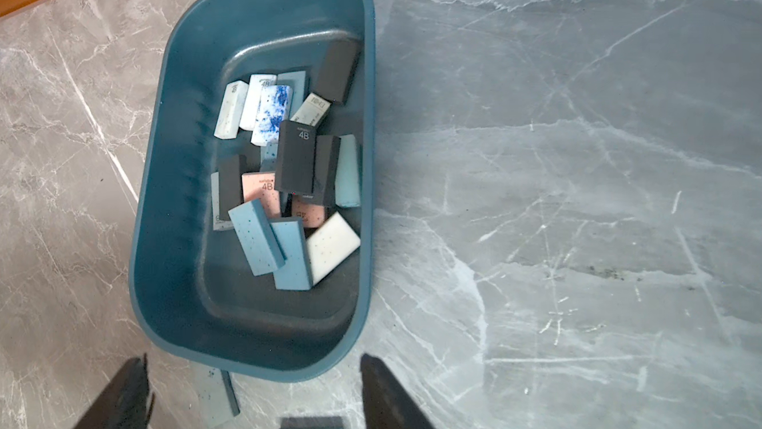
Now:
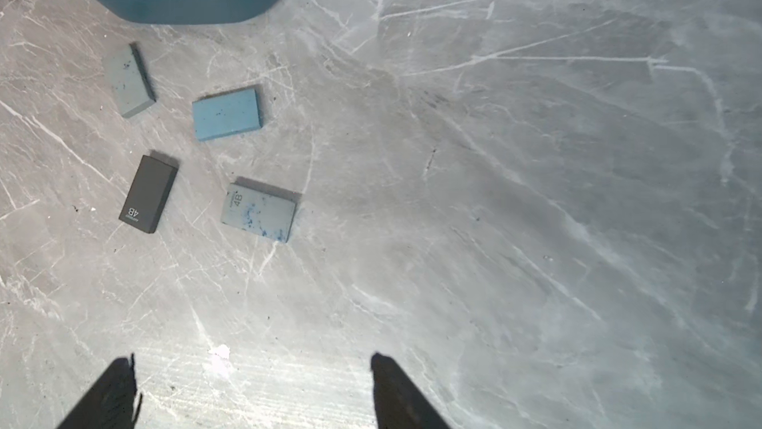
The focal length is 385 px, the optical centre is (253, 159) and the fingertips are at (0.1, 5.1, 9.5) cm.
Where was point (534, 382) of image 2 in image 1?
out of view
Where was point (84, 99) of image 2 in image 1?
[175, 393]
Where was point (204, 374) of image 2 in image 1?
out of view
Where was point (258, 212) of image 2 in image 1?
out of view
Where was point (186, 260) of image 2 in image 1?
out of view
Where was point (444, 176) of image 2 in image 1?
out of view
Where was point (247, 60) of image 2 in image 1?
[331, 384]
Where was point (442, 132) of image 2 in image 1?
out of view
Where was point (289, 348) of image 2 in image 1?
out of view
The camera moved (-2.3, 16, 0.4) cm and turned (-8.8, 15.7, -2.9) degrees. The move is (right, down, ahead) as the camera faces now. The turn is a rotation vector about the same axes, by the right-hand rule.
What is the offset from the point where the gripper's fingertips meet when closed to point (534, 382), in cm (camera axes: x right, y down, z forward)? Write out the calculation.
In image 1: out of view, so can't triangulate
Estimated depth ≈ 20.9 cm
Right of the camera ≈ 15.3 cm
Down from the camera ≈ 11.3 cm
From the fingertips = (right, down, depth) - fingertips = (15.3, 11.3, 20.9) - (0.1, 5.1, 9.5) = (15.2, 6.2, 11.4) cm
Between the fingers? no
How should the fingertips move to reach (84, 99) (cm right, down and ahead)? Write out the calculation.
In image 1: (175, 393)
Lens distortion: small, but non-square pixels can throw off triangulation
Estimated depth ≈ 29.0 cm
Right of the camera ≈ -12.7 cm
Down from the camera ≈ -4.2 cm
From the fingertips = (right, down, depth) - fingertips = (-12.7, -4.2, 29.0) - (0.1, 5.1, 9.5) = (-12.8, -9.3, 19.5) cm
Between the fingers? no
